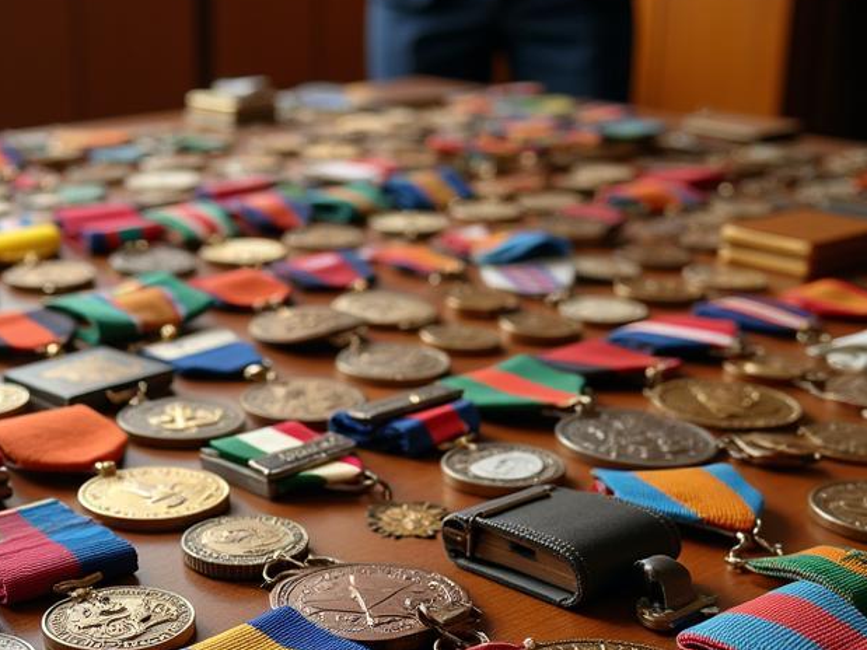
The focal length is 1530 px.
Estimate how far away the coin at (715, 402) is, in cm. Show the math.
Edges: (649, 402), (803, 410)
Physical size ≈ 4.4 cm
Size in pixels = √((803 - 649)² + (410 - 402)²) = 154 px
Depth = focal length · physical size / size in pixels = 1530 · 4.4 / 154 = 43.7 cm
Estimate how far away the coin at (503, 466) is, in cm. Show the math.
Edges: (440, 469), (566, 469)
Physical size ≈ 3.2 cm
Size in pixels = 566 - 440 = 126 px
Depth = focal length · physical size / size in pixels = 1530 · 3.2 / 126 = 38.9 cm
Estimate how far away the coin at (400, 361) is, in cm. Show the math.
Edges: (335, 364), (450, 364)
Physical size ≈ 3.6 cm
Size in pixels = 450 - 335 = 115 px
Depth = focal length · physical size / size in pixels = 1530 · 3.6 / 115 = 47.9 cm
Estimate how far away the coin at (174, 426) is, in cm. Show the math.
Edges: (117, 422), (246, 422)
Physical size ≈ 3.6 cm
Size in pixels = 246 - 117 = 129 px
Depth = focal length · physical size / size in pixels = 1530 · 3.6 / 129 = 42.7 cm
